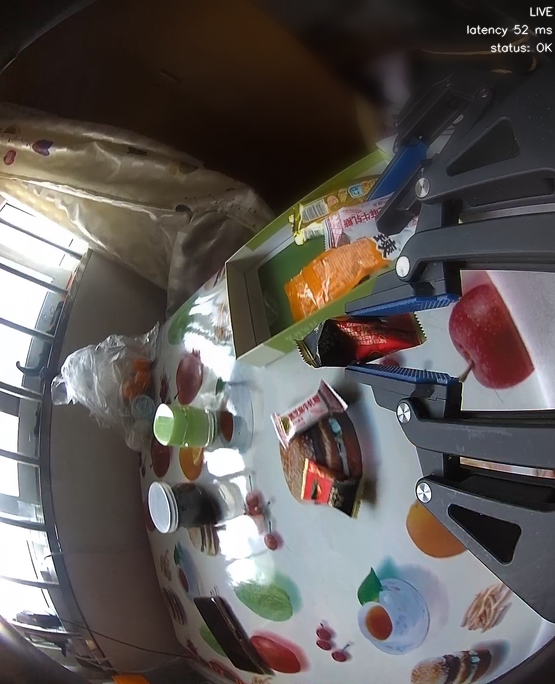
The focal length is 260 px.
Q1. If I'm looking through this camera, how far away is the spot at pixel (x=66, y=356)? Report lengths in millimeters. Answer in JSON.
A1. {"estimate_mm": 434}

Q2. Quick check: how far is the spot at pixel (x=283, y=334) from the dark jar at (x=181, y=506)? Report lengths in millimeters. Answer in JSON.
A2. {"estimate_mm": 245}

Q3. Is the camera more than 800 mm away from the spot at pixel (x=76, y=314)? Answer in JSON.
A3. {"estimate": false}

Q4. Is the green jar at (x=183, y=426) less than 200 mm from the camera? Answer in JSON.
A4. {"estimate": false}

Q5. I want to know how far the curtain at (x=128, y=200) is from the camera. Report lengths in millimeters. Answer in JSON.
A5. {"estimate_mm": 482}

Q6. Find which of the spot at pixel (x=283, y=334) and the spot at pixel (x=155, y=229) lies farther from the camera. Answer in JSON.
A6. {"estimate": "spot at pixel (x=155, y=229)"}

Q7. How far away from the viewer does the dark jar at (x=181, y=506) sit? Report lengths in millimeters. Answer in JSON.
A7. {"estimate_mm": 260}

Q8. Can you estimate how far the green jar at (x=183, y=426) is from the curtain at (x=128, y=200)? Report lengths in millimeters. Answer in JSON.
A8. {"estimate_mm": 555}

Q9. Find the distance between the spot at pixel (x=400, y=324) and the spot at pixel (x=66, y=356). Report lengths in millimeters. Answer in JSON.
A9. {"estimate_mm": 636}

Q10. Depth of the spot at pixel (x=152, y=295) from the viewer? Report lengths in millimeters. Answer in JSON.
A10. {"estimate_mm": 680}

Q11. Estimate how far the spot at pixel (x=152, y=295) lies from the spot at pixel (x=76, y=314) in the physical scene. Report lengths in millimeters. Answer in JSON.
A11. {"estimate_mm": 240}

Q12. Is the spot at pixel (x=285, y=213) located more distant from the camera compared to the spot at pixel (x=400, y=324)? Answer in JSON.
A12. {"estimate": true}

